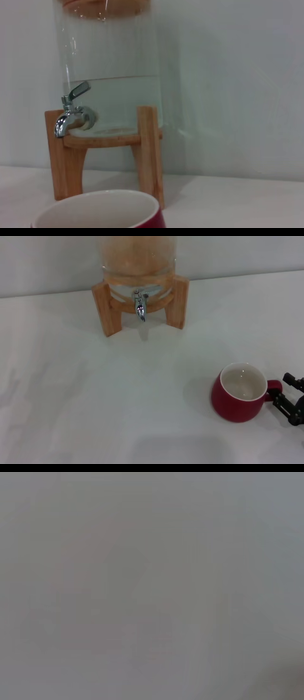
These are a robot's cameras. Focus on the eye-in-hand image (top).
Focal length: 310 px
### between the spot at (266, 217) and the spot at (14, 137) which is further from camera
the spot at (14, 137)

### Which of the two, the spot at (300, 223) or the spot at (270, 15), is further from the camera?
the spot at (270, 15)

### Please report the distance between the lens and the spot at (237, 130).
approximately 53.6 centimetres

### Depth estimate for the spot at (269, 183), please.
approximately 50.4 centimetres

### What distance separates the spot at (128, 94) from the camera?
approximately 44.2 centimetres

